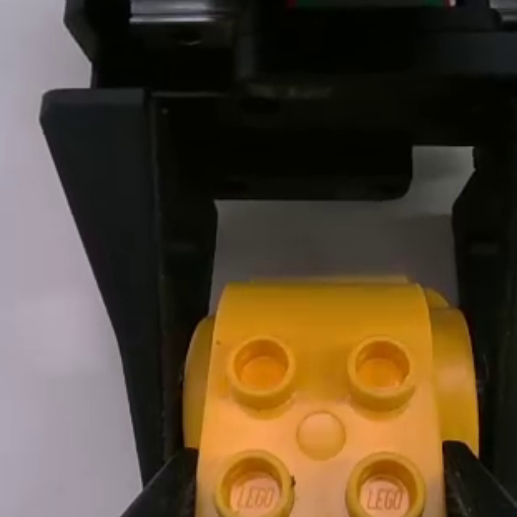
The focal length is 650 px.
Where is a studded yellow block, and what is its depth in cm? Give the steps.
Position in the image: (329, 389)
Endpoints: (200, 461), (441, 461)
Apparent size = 441 − 200 = 241 px
Physical size ≈ 3.1 cm
Distance = focal length × physical size / apparent size = 650 × 3.1 / 241 = 8.4 cm
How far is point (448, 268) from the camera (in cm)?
17.0
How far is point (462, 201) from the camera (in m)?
0.158
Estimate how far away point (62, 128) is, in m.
0.110
